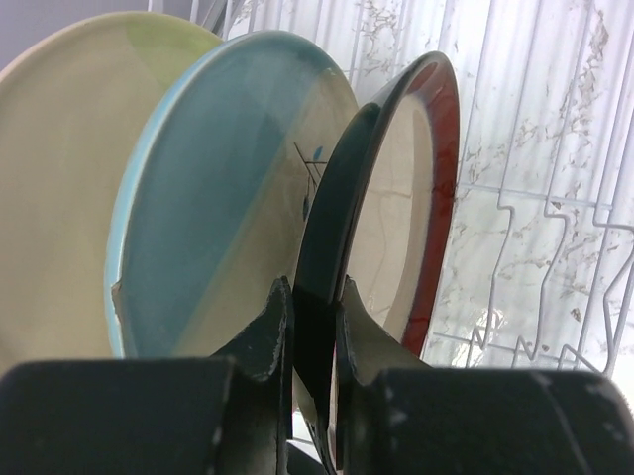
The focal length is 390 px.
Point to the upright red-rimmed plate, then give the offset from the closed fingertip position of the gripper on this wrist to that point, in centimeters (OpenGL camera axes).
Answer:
(395, 228), offset (4.8, 2.6, -9.9)

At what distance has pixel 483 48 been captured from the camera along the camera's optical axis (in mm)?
285

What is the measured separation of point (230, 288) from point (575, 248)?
0.25 m

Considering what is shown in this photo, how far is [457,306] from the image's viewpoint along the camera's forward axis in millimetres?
300

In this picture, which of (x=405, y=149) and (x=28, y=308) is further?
(x=405, y=149)

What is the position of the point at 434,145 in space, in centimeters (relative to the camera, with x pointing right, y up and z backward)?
(7.2, 6.0, -24.8)

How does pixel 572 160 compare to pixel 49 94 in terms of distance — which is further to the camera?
pixel 572 160

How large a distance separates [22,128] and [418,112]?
7.32 inches

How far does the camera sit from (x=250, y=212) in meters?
0.17

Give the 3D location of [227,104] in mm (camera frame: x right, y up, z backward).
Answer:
(-36, 50, -145)

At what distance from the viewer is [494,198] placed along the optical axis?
11.43 inches

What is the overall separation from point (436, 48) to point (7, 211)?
0.28 m

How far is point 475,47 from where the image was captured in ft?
0.94

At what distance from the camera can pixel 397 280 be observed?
10.26 inches

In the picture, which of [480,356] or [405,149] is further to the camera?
[480,356]

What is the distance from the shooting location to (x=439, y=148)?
252mm

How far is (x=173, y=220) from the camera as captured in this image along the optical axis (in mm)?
140

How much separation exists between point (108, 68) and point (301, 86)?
80 mm
